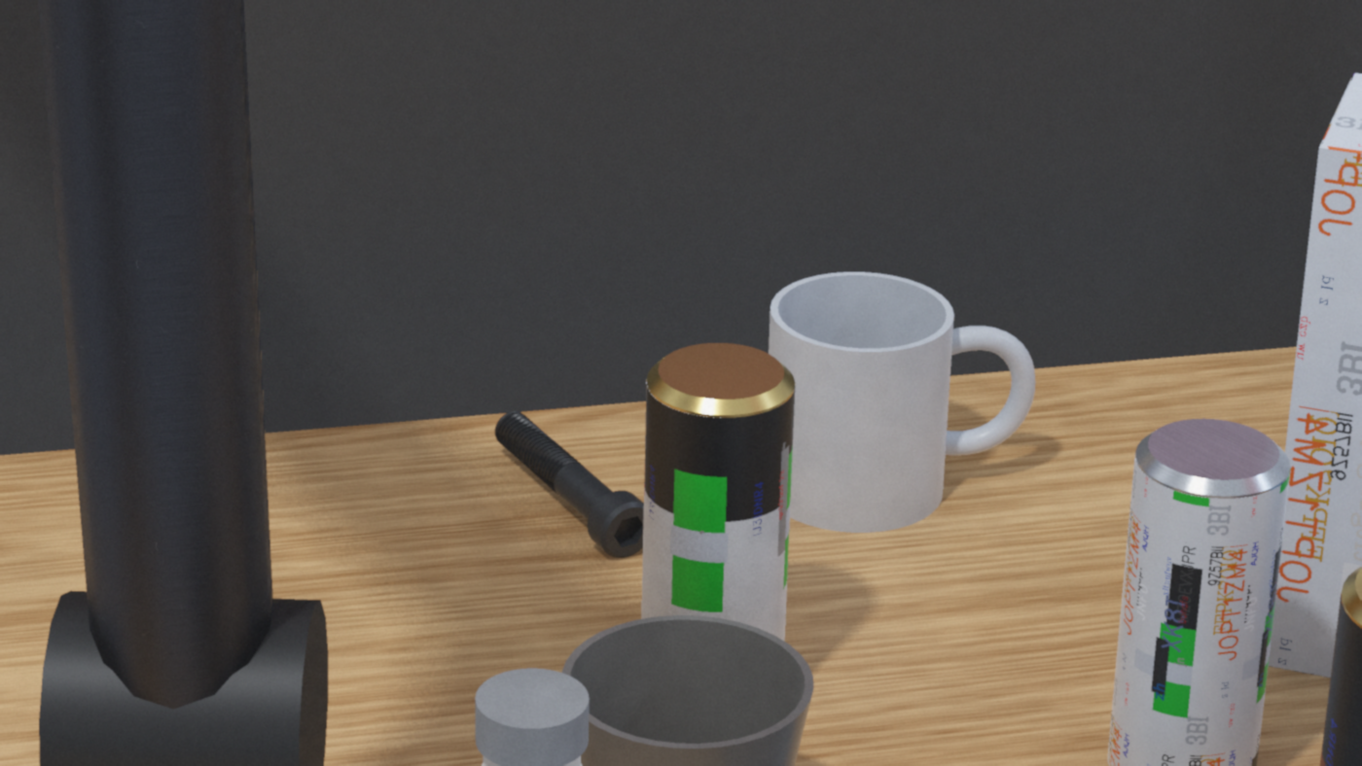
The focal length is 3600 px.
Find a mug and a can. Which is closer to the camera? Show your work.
Mug: pixel (879, 397), depth ≈ 142.5 cm
Can: pixel (718, 485), depth ≈ 127.2 cm
Depths: 127.2 < 142.5
Closer: can
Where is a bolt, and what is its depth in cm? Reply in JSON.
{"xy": [576, 486], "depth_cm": 144.5}
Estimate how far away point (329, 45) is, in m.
1.592
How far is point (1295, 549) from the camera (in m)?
1.341
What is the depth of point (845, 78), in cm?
165.6
